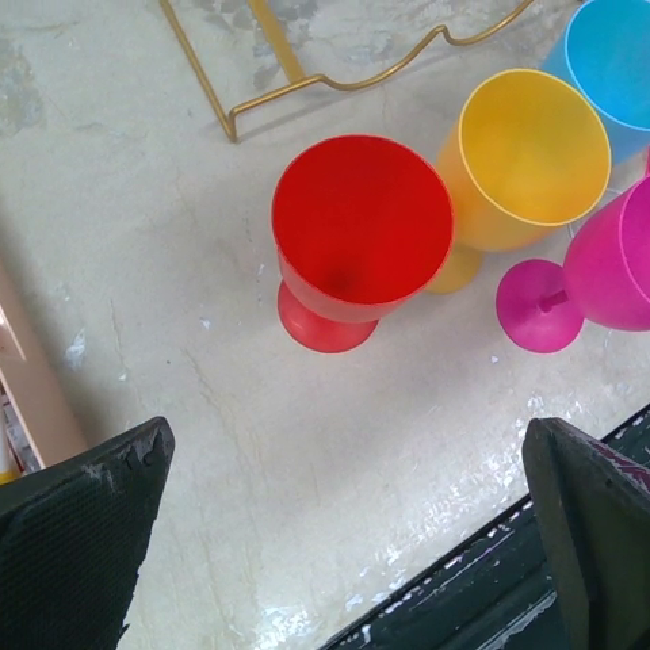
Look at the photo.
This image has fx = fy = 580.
**Question:** A graduated filter darkens the photo progressively toward its top edge. Which of the red cup @ (359, 209) or the blue cup @ (627, 57) gets darkened more?
**Answer:** The blue cup

**Question:** From the wrist camera's view, if the gripper slides left, is it moving toward or away from the blue cup @ (627, 57)?
**Answer:** Away from

**Question:** Starting at the blue cup @ (627, 57) in the picture, which horizontal direction leads toward the red cup @ (359, 209), right or left?
**Answer:** Left

